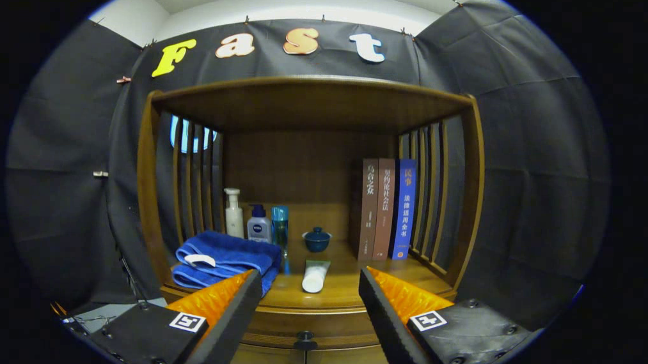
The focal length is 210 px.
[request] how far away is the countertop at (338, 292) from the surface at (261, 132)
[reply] 20.6in
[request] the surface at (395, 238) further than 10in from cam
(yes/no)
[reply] yes
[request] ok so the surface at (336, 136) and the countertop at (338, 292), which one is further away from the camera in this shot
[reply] the surface at (336, 136)
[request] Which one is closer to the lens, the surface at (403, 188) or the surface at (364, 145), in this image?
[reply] the surface at (403, 188)
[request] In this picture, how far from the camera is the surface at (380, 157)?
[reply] 24.4in
